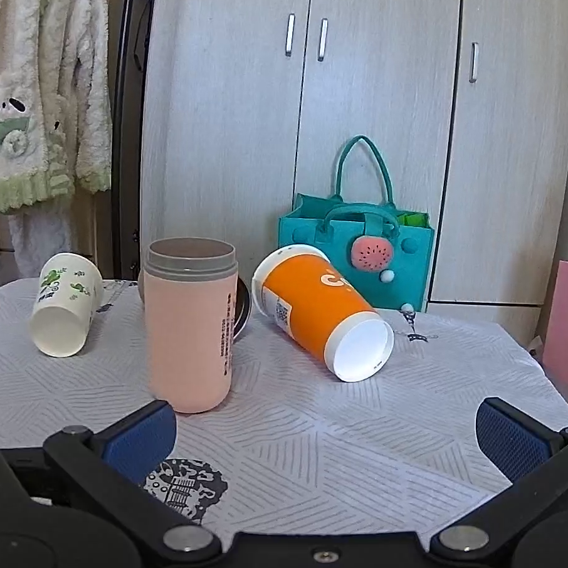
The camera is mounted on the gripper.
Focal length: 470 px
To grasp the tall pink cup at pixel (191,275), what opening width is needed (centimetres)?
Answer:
5.8cm
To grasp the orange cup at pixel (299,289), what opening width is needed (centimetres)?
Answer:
6.8cm
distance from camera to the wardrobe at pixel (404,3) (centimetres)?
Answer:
89.7cm
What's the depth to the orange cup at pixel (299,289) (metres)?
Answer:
0.410m
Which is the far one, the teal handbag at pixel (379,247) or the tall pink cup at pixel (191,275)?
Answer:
the teal handbag
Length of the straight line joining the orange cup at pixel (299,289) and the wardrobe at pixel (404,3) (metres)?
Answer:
0.847m
